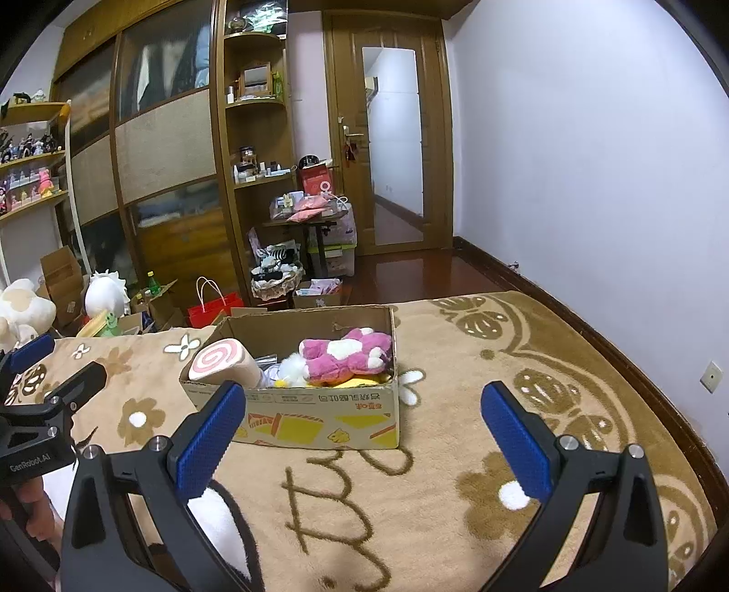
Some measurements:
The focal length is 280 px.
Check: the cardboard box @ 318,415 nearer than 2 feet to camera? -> yes
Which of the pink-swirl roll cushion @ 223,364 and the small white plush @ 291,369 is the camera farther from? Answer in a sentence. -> The small white plush, it's more distant.
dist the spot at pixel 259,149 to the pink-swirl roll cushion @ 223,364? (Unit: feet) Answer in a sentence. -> They're about 5 feet apart.
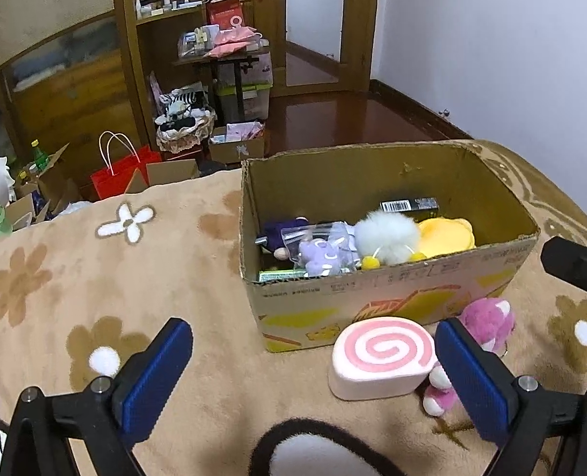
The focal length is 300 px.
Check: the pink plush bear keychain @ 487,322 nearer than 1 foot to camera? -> yes
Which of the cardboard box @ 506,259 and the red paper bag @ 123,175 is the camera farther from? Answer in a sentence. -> The red paper bag, it's more distant.
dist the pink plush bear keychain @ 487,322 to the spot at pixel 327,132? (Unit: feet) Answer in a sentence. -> They're about 5 feet apart.
